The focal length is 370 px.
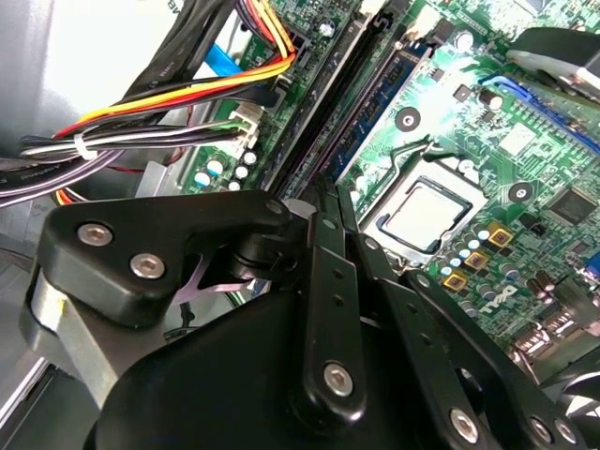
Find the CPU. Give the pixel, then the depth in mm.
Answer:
(427,212), 197 mm

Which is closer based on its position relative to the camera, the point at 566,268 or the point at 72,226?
the point at 72,226

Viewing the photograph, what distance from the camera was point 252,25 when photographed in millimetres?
123

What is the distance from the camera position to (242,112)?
0.510 feet

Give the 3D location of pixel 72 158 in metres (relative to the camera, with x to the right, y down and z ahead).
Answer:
(-0.083, -0.023, 0.136)

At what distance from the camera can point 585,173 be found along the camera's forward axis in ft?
0.61

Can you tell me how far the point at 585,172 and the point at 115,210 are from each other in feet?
0.71

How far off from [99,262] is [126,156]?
156mm

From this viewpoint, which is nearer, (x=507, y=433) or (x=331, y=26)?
(x=507, y=433)

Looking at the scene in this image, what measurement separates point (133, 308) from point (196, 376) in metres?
0.02

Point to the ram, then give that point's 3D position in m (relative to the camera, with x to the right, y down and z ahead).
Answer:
(380, 112), at (0.037, -0.049, 0.168)

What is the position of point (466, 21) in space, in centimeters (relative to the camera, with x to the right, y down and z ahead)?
(7.0, -8.4, 15.3)

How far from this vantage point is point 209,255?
0.10m

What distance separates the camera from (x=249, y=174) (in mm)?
184

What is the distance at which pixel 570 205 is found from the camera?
0.19m

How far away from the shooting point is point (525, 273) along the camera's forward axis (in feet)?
0.73

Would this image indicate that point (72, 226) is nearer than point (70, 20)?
Yes

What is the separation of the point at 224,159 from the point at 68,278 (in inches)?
4.87

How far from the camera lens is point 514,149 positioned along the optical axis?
18.2cm
